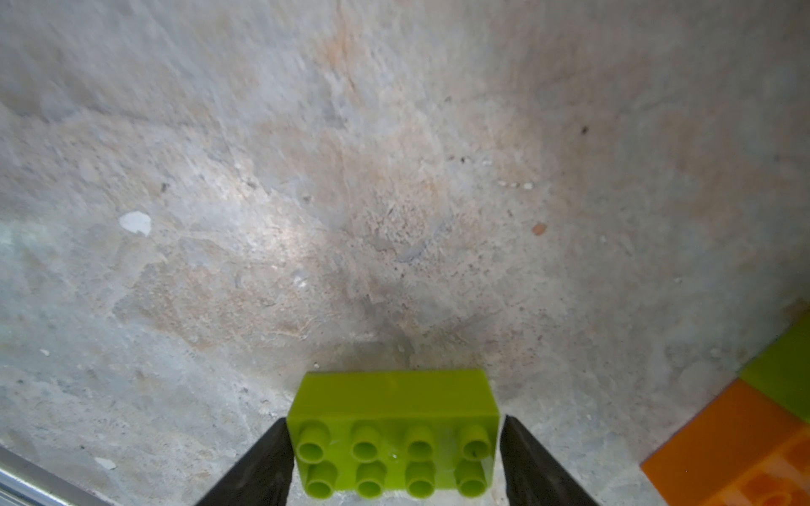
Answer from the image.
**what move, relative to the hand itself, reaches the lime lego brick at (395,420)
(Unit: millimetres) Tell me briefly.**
Head 0 millimetres to the left, 14 millimetres up and 7 millimetres back.

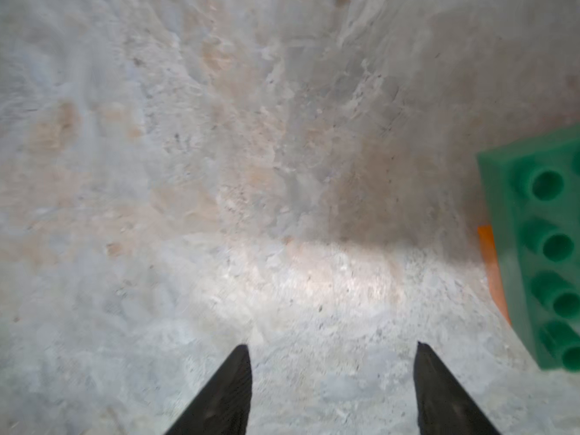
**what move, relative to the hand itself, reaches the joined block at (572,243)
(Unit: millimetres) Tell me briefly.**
Head 64 millimetres to the right, 41 millimetres up and 1 millimetre forward.

